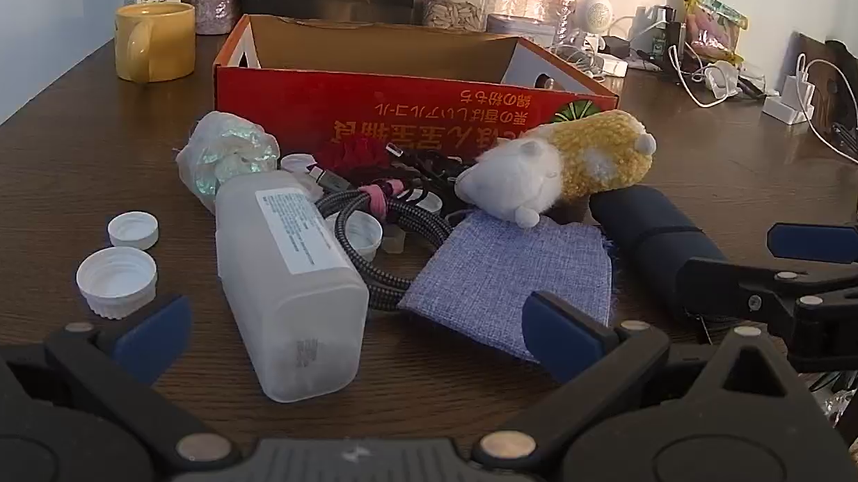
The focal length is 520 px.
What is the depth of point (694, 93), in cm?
80.1
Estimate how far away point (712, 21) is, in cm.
92.0
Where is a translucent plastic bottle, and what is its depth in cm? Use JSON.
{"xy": [297, 298], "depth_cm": 17.1}
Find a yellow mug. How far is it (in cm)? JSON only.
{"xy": [154, 37], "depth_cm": 52.0}
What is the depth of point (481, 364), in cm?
22.6
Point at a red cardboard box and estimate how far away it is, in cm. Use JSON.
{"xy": [312, 81], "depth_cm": 36.7}
